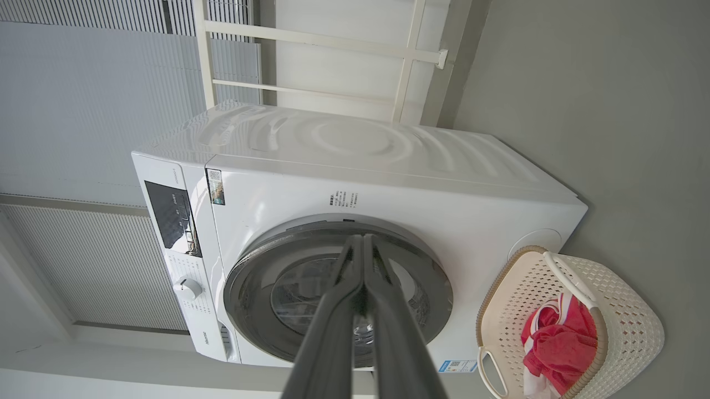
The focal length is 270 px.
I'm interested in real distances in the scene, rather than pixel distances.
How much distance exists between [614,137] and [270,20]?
1.382 metres

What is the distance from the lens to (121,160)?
1504 mm

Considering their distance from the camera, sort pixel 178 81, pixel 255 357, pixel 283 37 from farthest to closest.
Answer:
1. pixel 178 81
2. pixel 283 37
3. pixel 255 357

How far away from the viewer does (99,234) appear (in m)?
1.737

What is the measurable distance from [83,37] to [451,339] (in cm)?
195.6

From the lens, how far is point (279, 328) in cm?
67.6

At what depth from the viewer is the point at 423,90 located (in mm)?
1366

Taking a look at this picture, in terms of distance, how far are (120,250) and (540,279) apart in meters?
2.339

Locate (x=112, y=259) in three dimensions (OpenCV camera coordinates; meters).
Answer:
(-1.667, 0.264, 1.856)

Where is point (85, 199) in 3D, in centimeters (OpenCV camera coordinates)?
(-163.3, -13.9, 161.8)

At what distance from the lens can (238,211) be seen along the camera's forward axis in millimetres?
503

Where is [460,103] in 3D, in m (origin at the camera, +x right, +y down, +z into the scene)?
(0.468, -0.513, 1.165)

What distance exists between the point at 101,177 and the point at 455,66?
1.978 meters

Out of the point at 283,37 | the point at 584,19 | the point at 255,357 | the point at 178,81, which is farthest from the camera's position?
the point at 178,81

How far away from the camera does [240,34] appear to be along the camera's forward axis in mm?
1116

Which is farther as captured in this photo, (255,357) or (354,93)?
(354,93)

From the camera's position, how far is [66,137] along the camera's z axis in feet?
4.631

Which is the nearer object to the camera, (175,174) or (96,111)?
(175,174)

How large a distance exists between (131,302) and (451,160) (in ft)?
8.278

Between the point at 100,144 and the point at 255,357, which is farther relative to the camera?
the point at 100,144

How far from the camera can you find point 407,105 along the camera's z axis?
1402 millimetres

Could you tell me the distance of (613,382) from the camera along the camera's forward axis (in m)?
0.376

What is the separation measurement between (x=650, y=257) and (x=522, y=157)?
0.379 m
